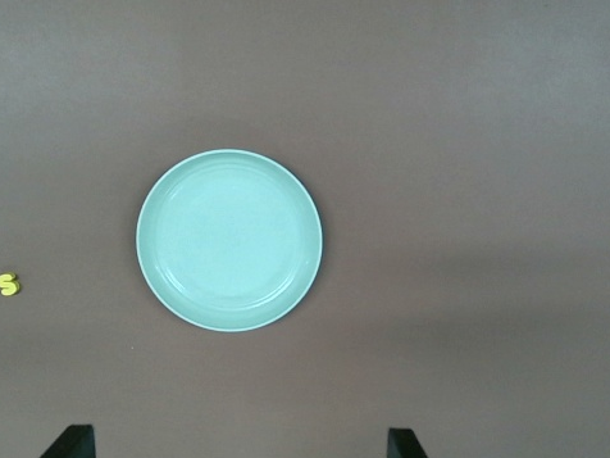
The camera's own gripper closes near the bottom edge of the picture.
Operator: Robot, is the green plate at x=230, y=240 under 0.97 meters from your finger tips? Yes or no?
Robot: yes
